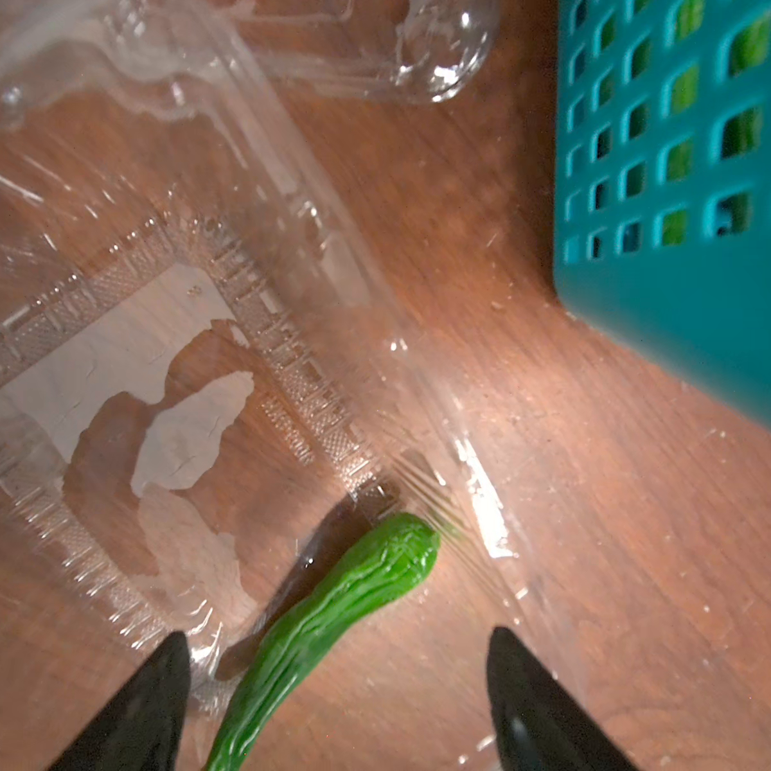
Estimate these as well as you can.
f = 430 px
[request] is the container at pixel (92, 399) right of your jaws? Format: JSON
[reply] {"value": false}
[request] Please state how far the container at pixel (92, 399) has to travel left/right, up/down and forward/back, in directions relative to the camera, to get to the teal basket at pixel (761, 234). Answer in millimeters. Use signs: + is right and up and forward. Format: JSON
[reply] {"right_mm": 138, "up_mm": 24, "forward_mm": -65}
